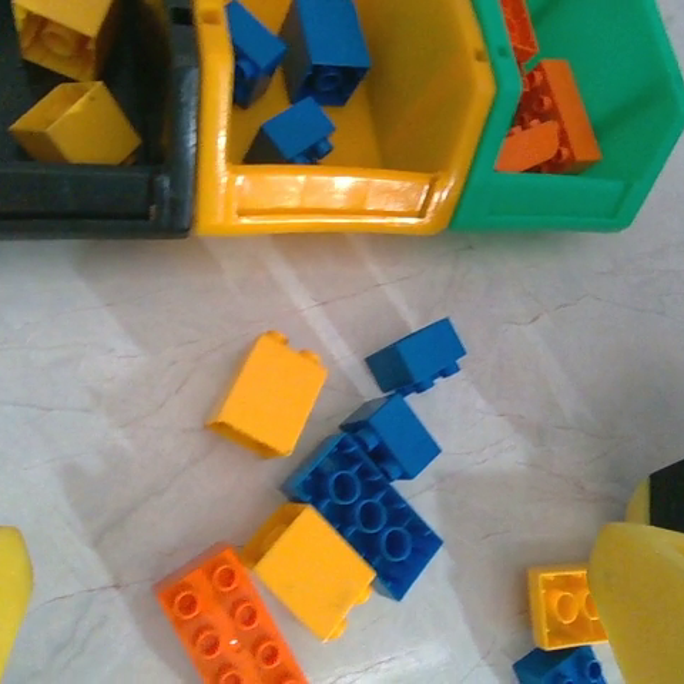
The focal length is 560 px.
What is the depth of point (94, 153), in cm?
22.2
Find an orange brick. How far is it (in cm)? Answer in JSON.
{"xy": [213, 604], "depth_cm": 20.3}
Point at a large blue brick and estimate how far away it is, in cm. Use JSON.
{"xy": [327, 64], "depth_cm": 26.0}
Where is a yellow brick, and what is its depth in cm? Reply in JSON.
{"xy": [304, 562], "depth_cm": 20.5}
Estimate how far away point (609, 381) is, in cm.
31.9
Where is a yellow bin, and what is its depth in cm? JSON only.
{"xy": [405, 141], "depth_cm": 27.6}
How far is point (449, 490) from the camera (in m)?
0.268
